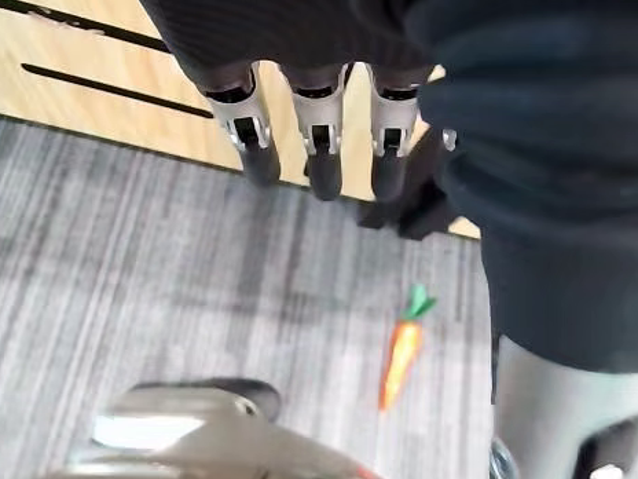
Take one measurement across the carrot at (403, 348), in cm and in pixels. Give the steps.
Real span ≈ 21.1 cm
Edge pixels: (384, 410), (423, 288)
Span in pixels = √((423 - 384)² + (410 - 288)²) = 128 px
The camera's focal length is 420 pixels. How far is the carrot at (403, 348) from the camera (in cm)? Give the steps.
Depth = focal length × real span / span in pixels = 420 × 21.1 / 128 = 69.2 cm
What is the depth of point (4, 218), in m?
0.567
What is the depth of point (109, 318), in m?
0.574
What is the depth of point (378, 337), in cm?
67.3
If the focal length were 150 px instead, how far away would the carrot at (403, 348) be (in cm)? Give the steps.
Depth = focal length × real span / span in pixels = 150 × 21.1 / 128 = 24.7 cm
